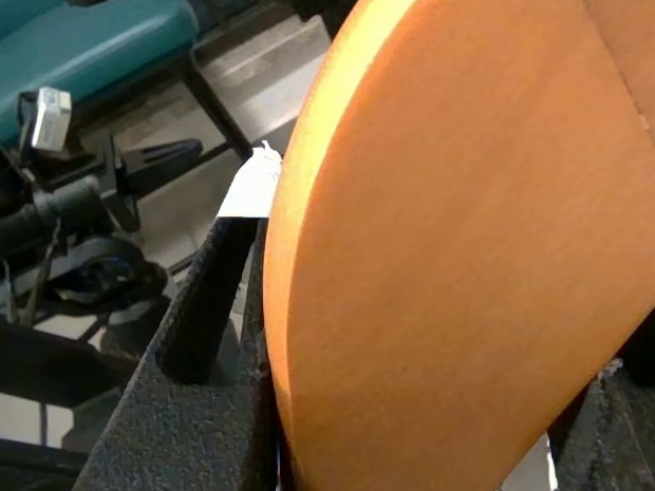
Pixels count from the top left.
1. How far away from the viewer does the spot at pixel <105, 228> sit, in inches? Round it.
25 inches
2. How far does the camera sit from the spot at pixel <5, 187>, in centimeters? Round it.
59 centimeters
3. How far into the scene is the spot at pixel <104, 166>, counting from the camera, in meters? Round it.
0.61 meters
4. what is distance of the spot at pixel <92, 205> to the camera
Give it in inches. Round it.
24 inches
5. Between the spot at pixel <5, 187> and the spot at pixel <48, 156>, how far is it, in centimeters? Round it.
4 centimeters
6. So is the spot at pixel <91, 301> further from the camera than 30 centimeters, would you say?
yes
